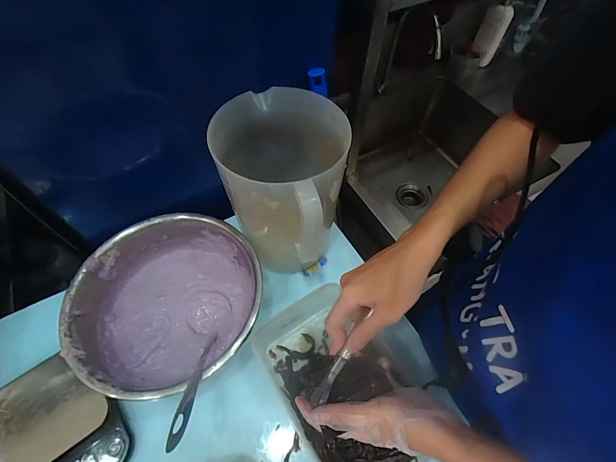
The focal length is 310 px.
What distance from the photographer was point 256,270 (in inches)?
18.46

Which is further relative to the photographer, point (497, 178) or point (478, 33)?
point (478, 33)

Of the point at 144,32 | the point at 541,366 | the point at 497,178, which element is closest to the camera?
the point at 541,366

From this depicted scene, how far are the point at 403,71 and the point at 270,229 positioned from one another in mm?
771

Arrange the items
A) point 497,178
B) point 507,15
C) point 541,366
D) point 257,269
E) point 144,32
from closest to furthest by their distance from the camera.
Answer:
point 541,366 < point 497,178 < point 257,269 < point 144,32 < point 507,15

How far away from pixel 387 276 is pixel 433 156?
966mm

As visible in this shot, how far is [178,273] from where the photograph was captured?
54.3 cm

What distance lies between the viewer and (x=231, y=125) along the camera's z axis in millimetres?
454

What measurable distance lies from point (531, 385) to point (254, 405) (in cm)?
36.5

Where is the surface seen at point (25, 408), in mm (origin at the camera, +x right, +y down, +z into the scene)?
(-374, 235, 415)

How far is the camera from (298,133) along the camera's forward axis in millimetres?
515

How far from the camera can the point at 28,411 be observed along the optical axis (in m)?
0.415

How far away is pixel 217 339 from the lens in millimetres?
481

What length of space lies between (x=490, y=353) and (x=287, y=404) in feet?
0.880

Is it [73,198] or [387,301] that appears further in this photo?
[73,198]

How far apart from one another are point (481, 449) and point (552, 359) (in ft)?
0.380

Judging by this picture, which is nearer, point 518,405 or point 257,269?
point 518,405

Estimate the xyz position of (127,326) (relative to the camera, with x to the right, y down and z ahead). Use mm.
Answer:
(-285, 152, 496)

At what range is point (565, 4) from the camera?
3.298 feet

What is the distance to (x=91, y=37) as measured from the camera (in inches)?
22.94

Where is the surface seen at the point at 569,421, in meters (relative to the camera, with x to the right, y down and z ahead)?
(0.202, 0.147, 0.243)

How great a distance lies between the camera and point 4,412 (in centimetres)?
40.7

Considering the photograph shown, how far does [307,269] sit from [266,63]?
57.8 centimetres
